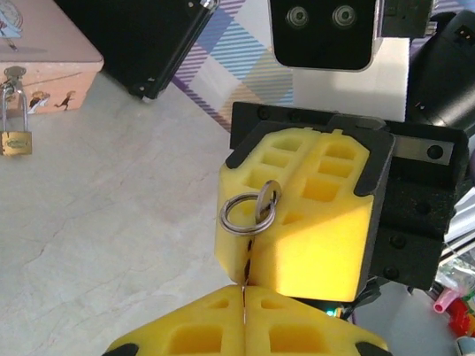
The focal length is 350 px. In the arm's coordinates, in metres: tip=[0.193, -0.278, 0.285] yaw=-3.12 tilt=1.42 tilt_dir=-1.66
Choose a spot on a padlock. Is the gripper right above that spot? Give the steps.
Padlock: at (14, 143)
Going straight down, the gripper lands at: (245, 306)
Offset right in the image ≈ -0.141 m
Offset up in the image ≈ 0.270 m
Image right, in the arm's axes = (cos(yaw), sin(yaw)) = (cos(-3.12), sin(-3.12)) = (-1.000, -0.022)
Image up, in the arm's axes = (-sin(yaw), cos(yaw)) = (0.022, -1.000)
Move = offset right * image right + offset up * image up = -0.141 * (-1.000, -0.022) + 0.270 * (0.022, -1.000) = (0.147, -0.267) m
Target = tip + move = (0.193, -0.278) + (0.147, -0.267) = (0.340, -0.545) m
Length of the move = sqrt(0.147^2 + (-0.267)^2) = 0.305 m
Lined up (within 0.02 m)? 0.305 >= 0.02, so no
